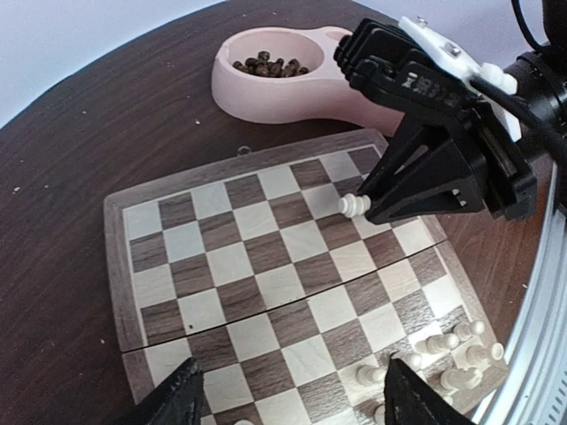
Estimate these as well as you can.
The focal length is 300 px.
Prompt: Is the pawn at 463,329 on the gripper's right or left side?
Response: right

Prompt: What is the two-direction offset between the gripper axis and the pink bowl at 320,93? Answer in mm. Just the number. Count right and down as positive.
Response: (28, -88)

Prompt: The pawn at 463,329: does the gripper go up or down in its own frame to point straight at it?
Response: down

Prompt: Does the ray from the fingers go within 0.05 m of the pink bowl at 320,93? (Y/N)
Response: N

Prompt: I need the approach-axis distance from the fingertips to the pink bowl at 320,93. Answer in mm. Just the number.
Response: 281

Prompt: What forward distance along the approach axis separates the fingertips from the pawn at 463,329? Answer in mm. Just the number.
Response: 84

